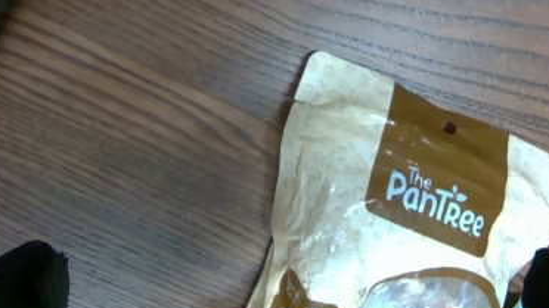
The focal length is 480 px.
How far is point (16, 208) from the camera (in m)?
0.229
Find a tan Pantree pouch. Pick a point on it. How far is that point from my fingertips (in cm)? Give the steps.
Where the fingertips would meet: at (283, 270), depth: about 9.5 cm
Tan Pantree pouch: at (421, 196), depth: about 21.4 cm
Forward = object depth - fingertip depth = 21.4 - 9.5 = 11.9 cm
Right of the fingertips: about 6.0 cm
Down from the fingertips: about 0.9 cm
Total distance = sqrt(forward^2 + right^2 + down^2) = sqrt(11.9^2 + 6.0^2 + 0.9^2) = 13.4 cm
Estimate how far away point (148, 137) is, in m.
0.232
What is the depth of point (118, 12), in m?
0.226
